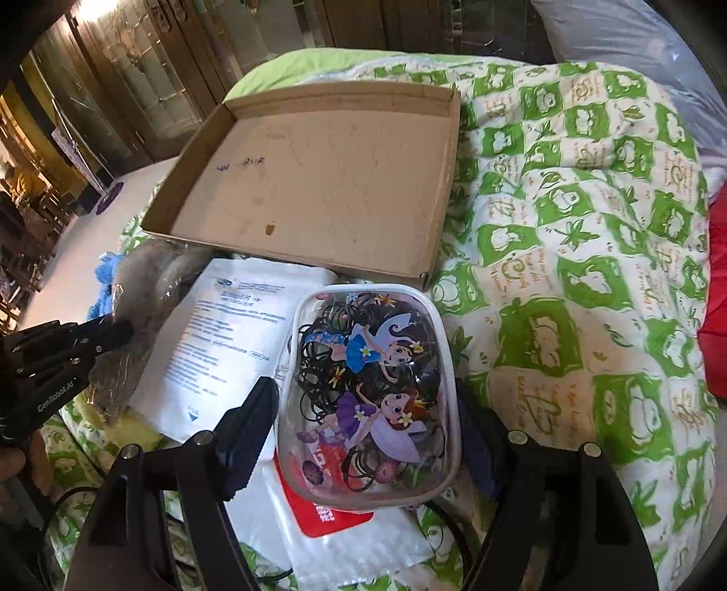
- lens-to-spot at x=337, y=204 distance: 224 mm
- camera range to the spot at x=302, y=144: 256 mm
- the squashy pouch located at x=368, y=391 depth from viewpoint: 108 mm
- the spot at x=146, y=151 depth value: 1201 mm
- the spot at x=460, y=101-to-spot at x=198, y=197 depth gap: 39 mm
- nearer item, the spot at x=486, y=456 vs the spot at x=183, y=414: The spot at x=486, y=456
